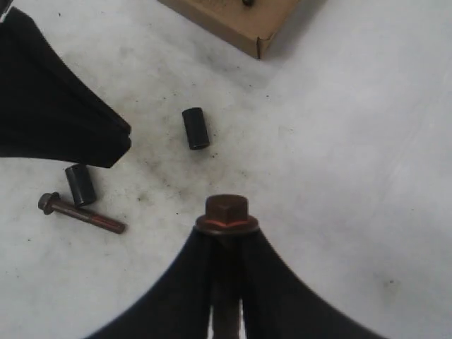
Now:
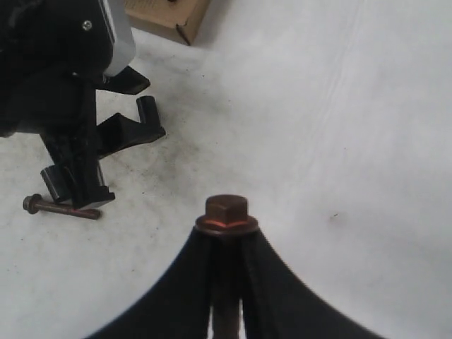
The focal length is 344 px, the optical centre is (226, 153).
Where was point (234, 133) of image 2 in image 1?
[291, 168]
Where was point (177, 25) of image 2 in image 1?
[258, 38]
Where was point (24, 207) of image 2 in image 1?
[39, 206]
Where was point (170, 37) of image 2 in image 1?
[239, 45]
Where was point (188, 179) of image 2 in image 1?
hidden
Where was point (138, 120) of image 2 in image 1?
[185, 131]
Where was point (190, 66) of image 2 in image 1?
[254, 82]
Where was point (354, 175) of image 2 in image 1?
[417, 241]
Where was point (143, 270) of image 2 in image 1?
hidden
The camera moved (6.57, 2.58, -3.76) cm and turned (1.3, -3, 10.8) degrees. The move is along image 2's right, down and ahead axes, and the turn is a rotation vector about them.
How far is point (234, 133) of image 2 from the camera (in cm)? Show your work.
Same point in image 1: (291, 168)
Lens distortion: small
With the camera's turn undone = (291, 168) rotated by (-1.3, 3, -10.8) degrees = (312, 162)
Disparity in x = 312 - 234 = 78 px
Pixels from centre = 312 - 226 = 86 px
Depth = (focal length * move right - pixels from centre * move ahead) / disparity = (344 * 6.57 - 86 * (-3.76)) / 78 = (2260.08 - (-323.36)) / 78 = 2583.44 / 78 = 33.1 cm
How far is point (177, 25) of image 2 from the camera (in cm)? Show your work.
Same point in image 1: (258, 38)
Lens distortion: small
With the camera's turn undone = (258, 38) rotated by (-1.3, 3, -10.8) degrees = (254, 40)
Disparity in x = 254 - 177 = 77 px
Pixels from centre = 254 - 226 = 28 px
Depth = (focal length * move right - pixels from centre * move ahead) / disparity = (344 * 6.57 - 28 * (-3.76)) / 77 = (2260.08 - (-105.28)) / 77 = 2365.36 / 77 = 30.7 cm
